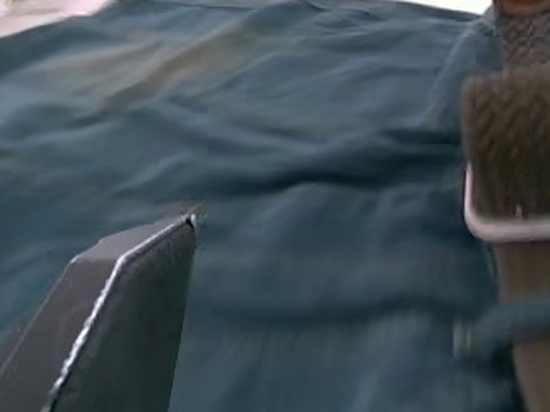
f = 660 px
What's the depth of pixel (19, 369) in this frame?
67 millimeters
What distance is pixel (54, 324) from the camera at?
72 millimeters
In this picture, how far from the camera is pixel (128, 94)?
401 millimeters
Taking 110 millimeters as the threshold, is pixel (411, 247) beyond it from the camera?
yes
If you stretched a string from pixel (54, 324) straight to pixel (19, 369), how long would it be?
6 millimeters
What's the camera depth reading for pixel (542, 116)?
181 millimeters
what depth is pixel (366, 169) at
270 millimeters
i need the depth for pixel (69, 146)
347 millimeters
